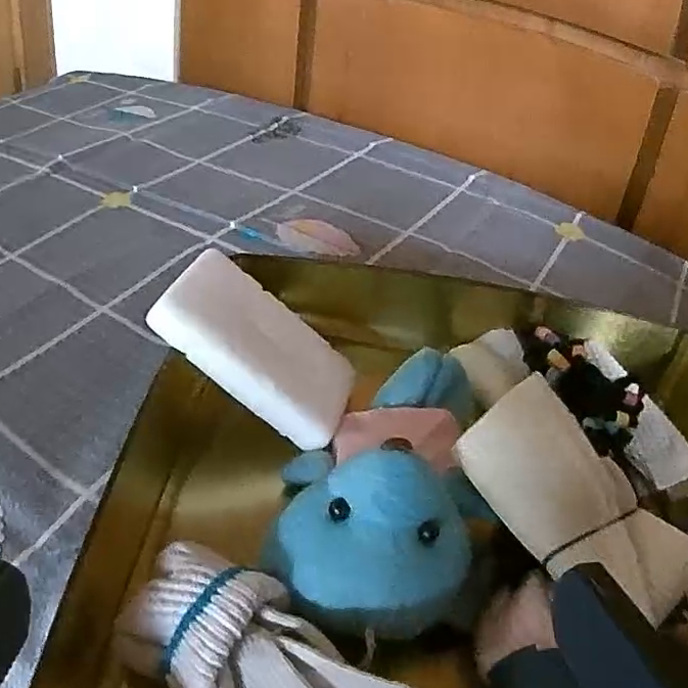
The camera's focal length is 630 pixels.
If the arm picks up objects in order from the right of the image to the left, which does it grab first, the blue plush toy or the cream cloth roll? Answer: the cream cloth roll
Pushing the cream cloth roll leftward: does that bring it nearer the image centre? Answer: yes
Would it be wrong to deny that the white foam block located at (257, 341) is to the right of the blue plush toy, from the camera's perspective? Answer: no
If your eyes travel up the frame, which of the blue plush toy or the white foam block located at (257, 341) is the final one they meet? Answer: the white foam block
